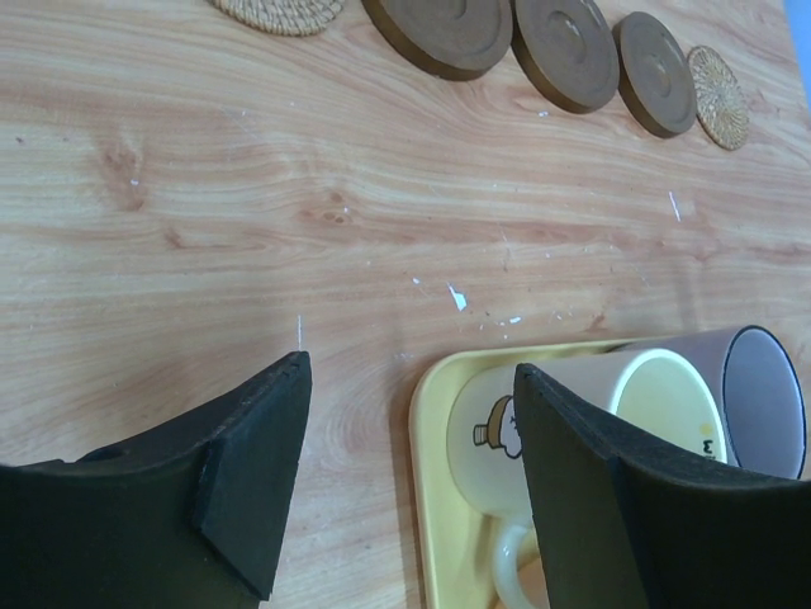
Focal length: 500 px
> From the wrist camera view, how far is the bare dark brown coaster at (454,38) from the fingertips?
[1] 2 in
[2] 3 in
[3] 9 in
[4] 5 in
3
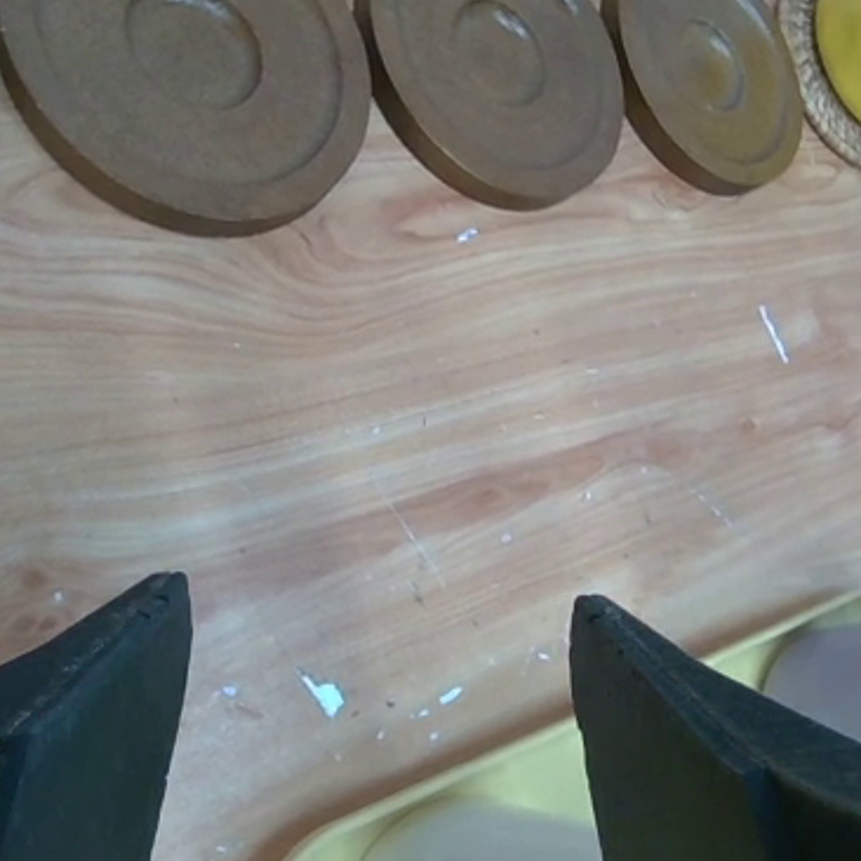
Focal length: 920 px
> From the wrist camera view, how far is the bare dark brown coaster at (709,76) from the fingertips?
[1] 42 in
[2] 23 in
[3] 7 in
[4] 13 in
4
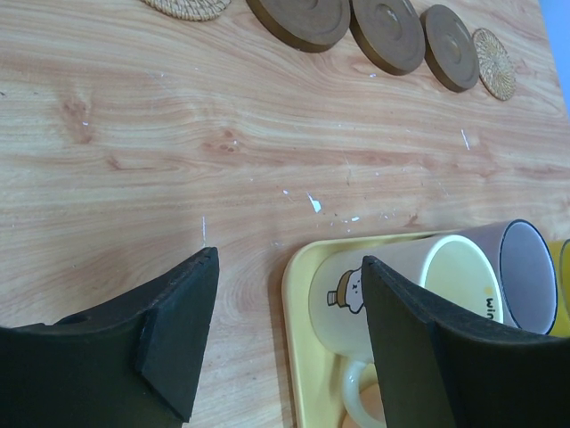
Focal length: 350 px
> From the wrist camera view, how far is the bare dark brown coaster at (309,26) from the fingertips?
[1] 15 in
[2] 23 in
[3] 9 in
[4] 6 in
3
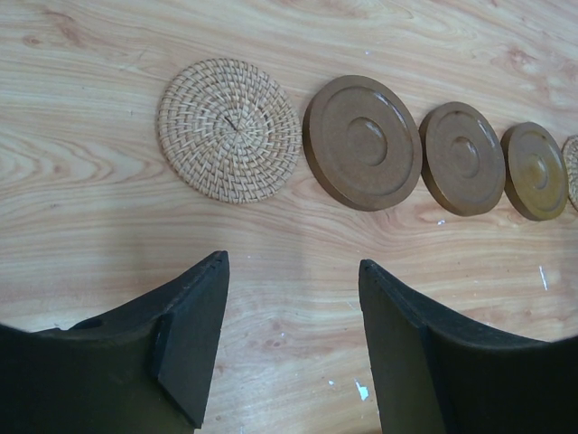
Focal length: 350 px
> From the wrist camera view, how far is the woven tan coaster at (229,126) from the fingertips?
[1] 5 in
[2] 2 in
1
